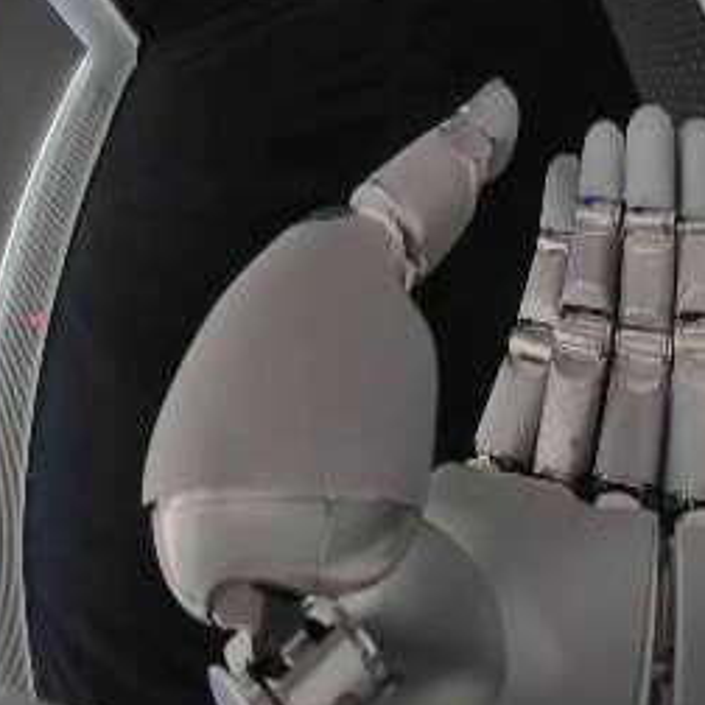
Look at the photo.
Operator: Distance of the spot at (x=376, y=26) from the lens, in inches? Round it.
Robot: 37 in
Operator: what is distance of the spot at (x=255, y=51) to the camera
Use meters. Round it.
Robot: 1.14 m
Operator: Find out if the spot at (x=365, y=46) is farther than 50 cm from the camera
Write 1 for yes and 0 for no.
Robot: 1
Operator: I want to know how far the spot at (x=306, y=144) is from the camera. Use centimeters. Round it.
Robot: 95 cm
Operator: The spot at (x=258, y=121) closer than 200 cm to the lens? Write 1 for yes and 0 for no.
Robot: 1
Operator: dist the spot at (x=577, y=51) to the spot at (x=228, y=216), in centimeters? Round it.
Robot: 98 cm
